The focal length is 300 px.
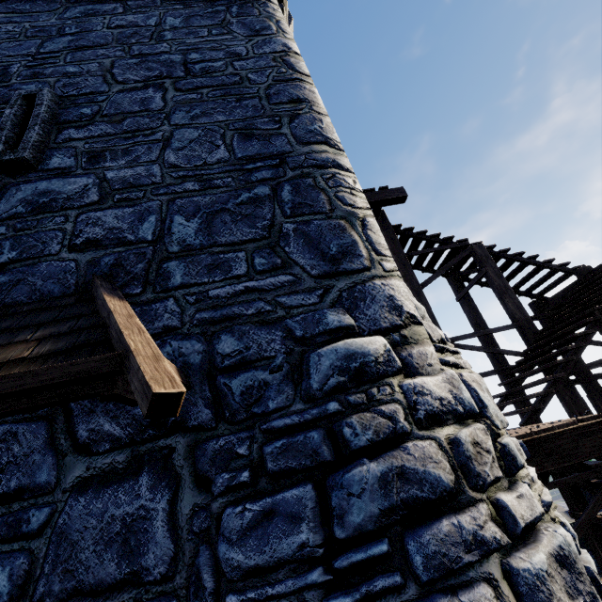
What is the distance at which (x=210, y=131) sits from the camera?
3861mm

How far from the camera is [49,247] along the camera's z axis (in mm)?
2979

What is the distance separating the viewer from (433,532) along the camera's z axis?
1712 millimetres

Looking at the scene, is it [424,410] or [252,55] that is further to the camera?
[252,55]

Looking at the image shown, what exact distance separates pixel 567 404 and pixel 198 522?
8.03 meters

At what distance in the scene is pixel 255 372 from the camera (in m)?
2.38

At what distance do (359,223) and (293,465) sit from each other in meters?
2.32

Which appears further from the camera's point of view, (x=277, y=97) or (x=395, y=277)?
(x=277, y=97)

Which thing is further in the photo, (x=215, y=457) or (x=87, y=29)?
(x=87, y=29)

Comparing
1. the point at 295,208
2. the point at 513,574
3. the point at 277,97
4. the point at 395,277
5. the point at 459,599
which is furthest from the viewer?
the point at 277,97

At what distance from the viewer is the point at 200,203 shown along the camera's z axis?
3.26 metres

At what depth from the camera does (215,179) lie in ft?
11.3

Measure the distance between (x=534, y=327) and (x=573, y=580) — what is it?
6937 mm

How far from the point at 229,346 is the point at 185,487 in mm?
1008

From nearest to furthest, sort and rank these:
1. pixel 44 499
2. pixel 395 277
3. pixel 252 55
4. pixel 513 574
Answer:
pixel 513 574 → pixel 44 499 → pixel 395 277 → pixel 252 55

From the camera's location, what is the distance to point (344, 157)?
148 inches

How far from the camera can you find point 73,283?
9.12 feet

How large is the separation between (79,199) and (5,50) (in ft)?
13.6

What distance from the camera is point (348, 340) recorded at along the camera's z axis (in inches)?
94.0

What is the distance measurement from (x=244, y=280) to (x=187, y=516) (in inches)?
71.0

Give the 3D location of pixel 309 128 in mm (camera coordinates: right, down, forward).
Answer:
(115, -2227, 3883)

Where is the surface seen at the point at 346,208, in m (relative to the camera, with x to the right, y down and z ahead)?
(0.49, -0.99, 3.22)

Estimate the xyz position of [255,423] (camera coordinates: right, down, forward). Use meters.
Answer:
(-0.33, 0.90, 2.21)
